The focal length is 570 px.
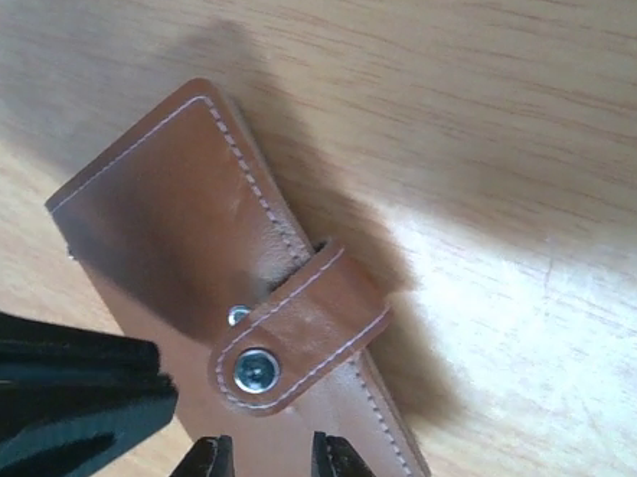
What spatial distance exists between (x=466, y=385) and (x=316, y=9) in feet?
0.286

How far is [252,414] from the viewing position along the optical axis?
0.122 metres

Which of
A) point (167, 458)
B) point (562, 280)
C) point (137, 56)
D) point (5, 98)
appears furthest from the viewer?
point (167, 458)

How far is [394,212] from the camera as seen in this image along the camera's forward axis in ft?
0.402

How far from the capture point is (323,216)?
13.1cm

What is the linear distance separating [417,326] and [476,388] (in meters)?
0.019

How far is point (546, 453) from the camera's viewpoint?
0.128 m

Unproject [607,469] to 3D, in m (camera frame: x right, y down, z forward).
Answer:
(0.061, 0.049, 0.123)

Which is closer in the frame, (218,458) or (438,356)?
(218,458)

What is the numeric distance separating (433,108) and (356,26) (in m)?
0.021

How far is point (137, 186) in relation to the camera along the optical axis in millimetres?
134

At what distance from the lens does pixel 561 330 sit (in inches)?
4.56

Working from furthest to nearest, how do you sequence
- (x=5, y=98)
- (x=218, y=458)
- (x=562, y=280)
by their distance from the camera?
(x=5, y=98) > (x=562, y=280) > (x=218, y=458)

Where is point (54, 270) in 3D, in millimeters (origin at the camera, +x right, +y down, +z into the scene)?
(-93, 11, 191)

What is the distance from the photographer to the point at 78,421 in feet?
0.342

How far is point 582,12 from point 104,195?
108 mm

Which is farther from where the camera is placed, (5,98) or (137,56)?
(5,98)

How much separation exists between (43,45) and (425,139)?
109 mm

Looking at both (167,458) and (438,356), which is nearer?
(438,356)

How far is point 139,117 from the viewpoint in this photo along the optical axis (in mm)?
146

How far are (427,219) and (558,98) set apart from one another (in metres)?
0.033

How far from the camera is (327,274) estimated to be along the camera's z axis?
119 millimetres

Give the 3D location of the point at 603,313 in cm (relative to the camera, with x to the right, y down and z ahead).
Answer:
(5.3, 1.4, 11.0)
